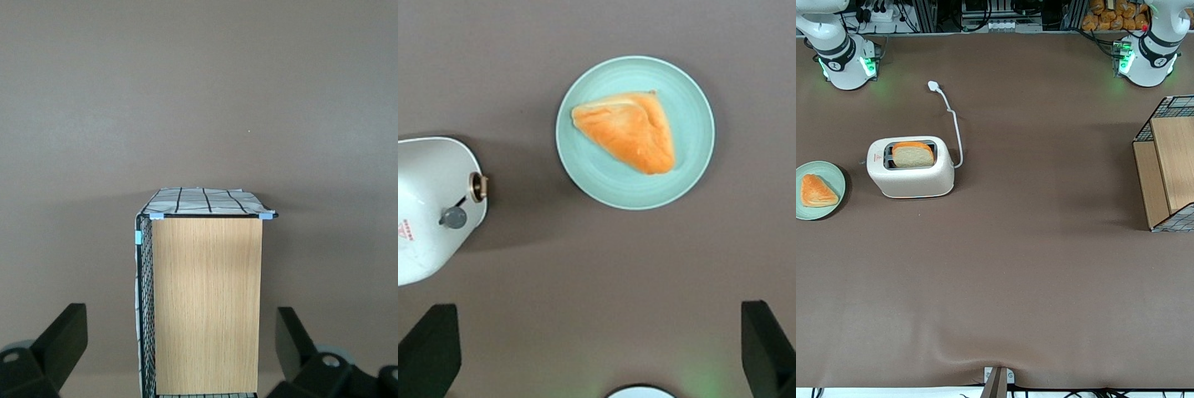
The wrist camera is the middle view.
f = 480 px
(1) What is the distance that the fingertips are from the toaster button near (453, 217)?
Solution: Approximately 393 mm.
